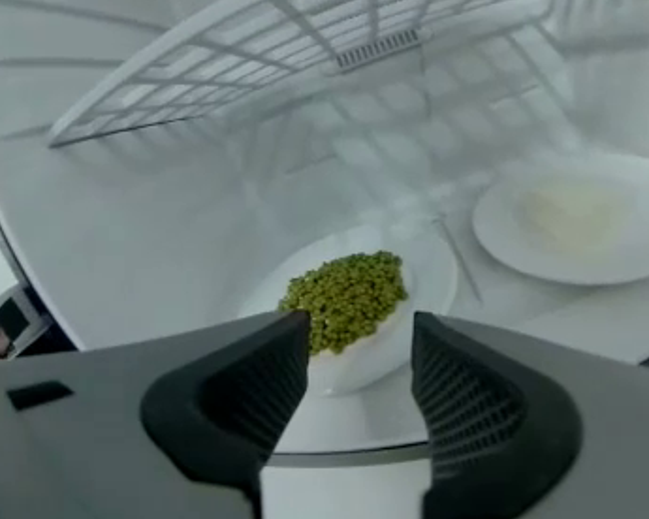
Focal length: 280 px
Prompt: Estimate the camera's range to pixel (268, 292). (Unit: cm) Digits only.
Response: 23.0

Prompt: Distance from pixel (268, 292) to pixel (333, 104)? (Unit: cm) Digits only.
Response: 17.3

Prompt: How far from the camera would you say pixel (576, 55) is? (Unit: cm) Digits only.
Response: 14.2

Prompt: How far is pixel (552, 62) from where the picture was taken? (Unit: cm) Digits only.
Response: 16.8

Prompt: How do pixel (527, 172) and pixel (554, 254) compare, which is closer to the camera?
Response: pixel (554, 254)

Prompt: What depth would a depth sensor at the camera report for pixel (559, 303)? (Unit: cm) Digits only.
Response: 11.5

